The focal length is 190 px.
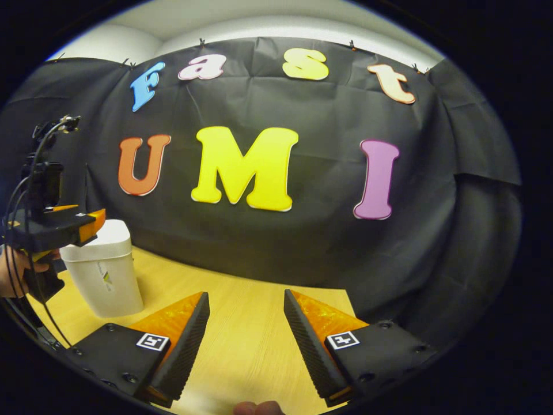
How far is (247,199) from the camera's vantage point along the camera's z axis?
57.1cm

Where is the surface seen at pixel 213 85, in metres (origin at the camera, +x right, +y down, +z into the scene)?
(-0.229, -0.573, 0.566)

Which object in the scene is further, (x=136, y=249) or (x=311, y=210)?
(x=136, y=249)

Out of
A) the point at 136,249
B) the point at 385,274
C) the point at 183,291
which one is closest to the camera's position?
the point at 183,291

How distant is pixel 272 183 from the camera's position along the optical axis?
1.827 feet

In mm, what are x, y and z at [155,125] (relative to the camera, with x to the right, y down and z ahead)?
(-469, -386, 558)

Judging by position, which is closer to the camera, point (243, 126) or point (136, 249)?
point (243, 126)

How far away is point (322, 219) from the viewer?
0.561 meters

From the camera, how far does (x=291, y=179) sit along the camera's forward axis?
55.2cm

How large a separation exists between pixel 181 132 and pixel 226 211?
14.98 inches

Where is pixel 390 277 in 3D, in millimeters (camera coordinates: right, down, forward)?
(476, 306, 589)

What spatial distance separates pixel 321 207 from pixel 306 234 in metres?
0.110

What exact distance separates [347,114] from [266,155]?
1.147ft

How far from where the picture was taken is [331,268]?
2.020 feet

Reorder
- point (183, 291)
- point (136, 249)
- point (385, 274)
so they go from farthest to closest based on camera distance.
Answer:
point (136, 249)
point (385, 274)
point (183, 291)

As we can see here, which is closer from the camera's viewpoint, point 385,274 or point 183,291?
point 183,291

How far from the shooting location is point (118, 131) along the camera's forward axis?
0.575 meters

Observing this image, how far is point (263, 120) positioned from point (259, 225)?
39.7 cm

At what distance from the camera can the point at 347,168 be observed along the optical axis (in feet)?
1.756

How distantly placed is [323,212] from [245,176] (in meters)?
0.273

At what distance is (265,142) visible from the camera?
0.546 m

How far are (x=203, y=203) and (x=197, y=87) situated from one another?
0.564m

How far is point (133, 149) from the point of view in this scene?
0.574m
